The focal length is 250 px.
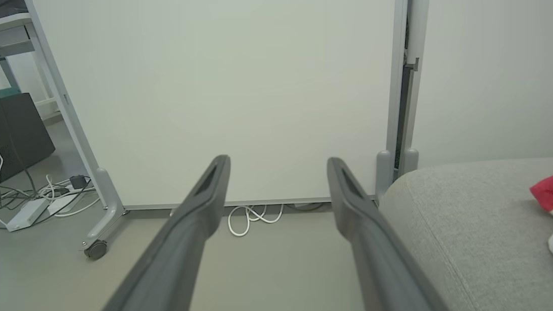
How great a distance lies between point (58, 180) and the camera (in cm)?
145.8

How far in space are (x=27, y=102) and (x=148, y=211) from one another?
59.49 inches

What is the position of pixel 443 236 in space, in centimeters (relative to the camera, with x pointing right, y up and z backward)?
(21.2, -10.3, -30.7)

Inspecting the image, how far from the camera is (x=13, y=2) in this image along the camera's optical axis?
770 millimetres

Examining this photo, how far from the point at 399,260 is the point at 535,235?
1.077ft

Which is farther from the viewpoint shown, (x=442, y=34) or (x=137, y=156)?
(x=137, y=156)

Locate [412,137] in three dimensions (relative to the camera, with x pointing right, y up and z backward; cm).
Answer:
(40.3, 5.3, -72.2)

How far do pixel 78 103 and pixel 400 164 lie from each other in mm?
1041

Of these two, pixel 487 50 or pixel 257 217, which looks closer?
pixel 487 50

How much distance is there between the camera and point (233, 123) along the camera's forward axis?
75.8 centimetres

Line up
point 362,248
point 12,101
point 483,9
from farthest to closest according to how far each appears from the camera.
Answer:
point 12,101 > point 483,9 > point 362,248

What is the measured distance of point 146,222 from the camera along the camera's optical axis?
3.191ft

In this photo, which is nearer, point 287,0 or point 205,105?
point 287,0

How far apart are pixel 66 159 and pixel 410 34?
223.8 cm

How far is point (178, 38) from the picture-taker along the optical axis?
0.664 metres

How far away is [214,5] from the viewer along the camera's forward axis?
0.618m

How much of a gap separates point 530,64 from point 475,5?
0.229 m

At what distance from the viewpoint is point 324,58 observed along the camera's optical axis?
648 mm

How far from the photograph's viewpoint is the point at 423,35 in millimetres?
597

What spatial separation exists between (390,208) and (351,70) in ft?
1.282

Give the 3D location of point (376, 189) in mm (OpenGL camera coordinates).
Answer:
(331, -114, -808)

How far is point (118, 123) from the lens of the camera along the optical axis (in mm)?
798

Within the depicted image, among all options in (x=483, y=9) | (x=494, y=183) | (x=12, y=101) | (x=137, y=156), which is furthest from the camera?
(x=12, y=101)
